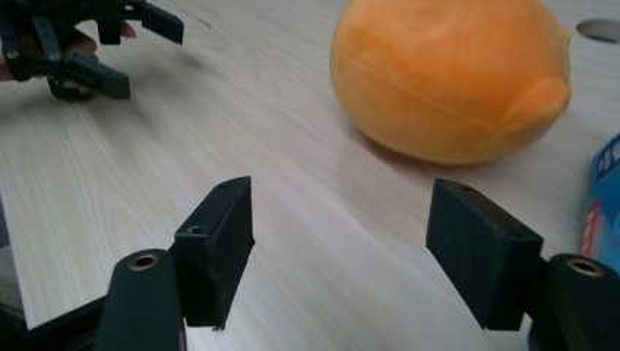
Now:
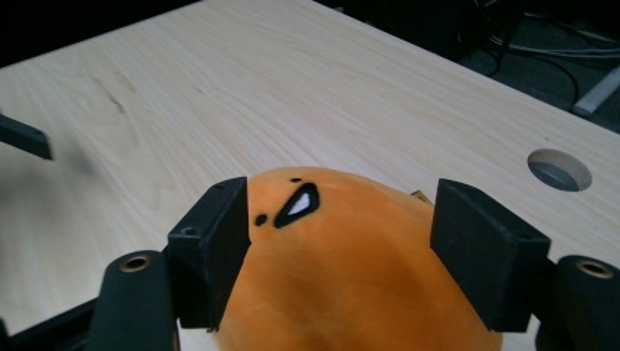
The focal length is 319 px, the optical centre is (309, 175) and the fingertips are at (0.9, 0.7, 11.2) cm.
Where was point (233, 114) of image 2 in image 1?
[306, 21]
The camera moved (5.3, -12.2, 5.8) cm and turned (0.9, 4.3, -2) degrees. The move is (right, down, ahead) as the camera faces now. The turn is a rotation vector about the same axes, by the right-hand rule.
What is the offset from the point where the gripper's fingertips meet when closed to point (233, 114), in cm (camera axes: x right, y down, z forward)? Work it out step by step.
In image 1: (306, 21)
Lens distortion: small
With the camera's turn undone = (306, 21) rotated by (-0.9, -4.3, 2) degrees = (287, 26)
Disparity in y = 26 - 114 = -88 px
Pixels from centre = 26 - 175 = -149 px
Depth = (focal length * move down - pixels from centre * move ahead) / disparity = (319 * (-12.2) - (-149) * 5.8) / (-88) = (-3891.8 - (-864.2)) / (-88) = -3027.6 / (-88) = 34.4 cm
Right of the camera = (x - centre x) * depth / focal length = (233 - 309) * 34.4 / 319 = -8.2 cm
Down from the camera = (y - centre y) * depth / focal length = (114 - 175) * 34.4 / 319 = -6.6 cm
Offset = (right, down, depth) - fingertips = (-8.2, -6.6, 34.4) - (0.9, 0.7, 11.2) = (-9.1, -7.3, 23.2) cm
Would the fingertips close on that exact spot? no
